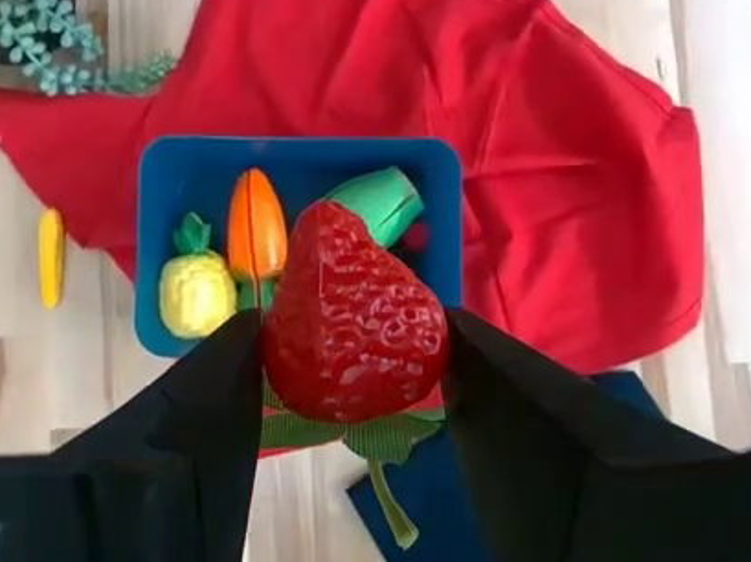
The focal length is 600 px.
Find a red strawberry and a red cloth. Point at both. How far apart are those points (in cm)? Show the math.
Red strawberry: at (353, 333), depth ~ 8.9 cm
Red cloth: at (360, 37), depth ~ 41.4 cm
Offset across the image ~ 15.5 cm
Depth offset = 41.4 - 8.9 = 32.5 cm
Distance = sqrt(offset across the image**2 + depth offset**2) = sqrt(15.5**2 + 32.5**2) = 36.0 cm
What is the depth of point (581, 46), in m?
0.398
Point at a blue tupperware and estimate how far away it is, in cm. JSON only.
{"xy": [193, 166], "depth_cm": 39.4}
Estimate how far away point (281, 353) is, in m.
0.092
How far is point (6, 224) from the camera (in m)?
0.413
